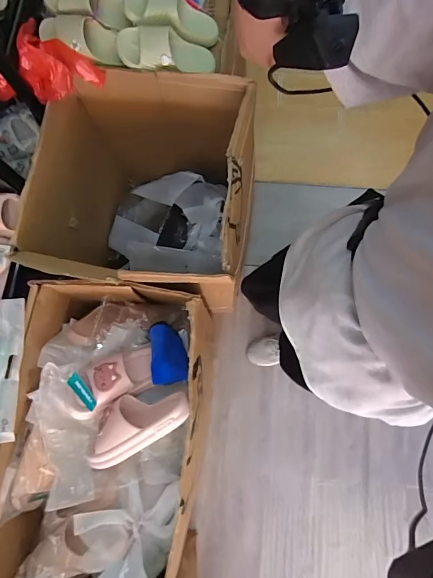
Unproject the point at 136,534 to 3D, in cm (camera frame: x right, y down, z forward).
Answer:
(-17.8, 55.0, 90.7)

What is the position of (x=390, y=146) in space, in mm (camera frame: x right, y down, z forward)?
(805, -660, 1581)

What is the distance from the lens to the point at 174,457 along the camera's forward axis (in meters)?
0.97

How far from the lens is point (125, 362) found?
3.224ft

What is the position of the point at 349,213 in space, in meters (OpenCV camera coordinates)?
(0.211, -0.121, 0.557)

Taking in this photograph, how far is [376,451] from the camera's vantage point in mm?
1467

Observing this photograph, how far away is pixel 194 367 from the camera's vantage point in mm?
861

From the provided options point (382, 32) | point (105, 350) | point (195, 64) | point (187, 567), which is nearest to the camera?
point (382, 32)

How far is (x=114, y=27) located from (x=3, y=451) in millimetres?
1026

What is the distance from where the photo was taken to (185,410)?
0.84 meters

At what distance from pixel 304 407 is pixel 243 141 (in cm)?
112.9

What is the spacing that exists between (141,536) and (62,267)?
632mm

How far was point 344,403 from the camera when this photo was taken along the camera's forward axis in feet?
1.90

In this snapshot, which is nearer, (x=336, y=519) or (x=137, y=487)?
(x=137, y=487)

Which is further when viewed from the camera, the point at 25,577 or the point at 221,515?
the point at 221,515

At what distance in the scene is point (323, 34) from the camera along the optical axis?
20.4cm

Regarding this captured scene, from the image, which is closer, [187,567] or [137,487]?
[137,487]

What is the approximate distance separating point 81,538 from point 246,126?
3.328 ft

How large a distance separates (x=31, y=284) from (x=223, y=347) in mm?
827

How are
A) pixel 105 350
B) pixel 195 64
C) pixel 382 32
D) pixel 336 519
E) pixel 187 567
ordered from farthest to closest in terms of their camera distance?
1. pixel 336 519
2. pixel 187 567
3. pixel 105 350
4. pixel 195 64
5. pixel 382 32

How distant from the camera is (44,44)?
80.8 centimetres

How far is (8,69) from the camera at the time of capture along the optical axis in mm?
790

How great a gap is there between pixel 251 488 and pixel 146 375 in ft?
2.79
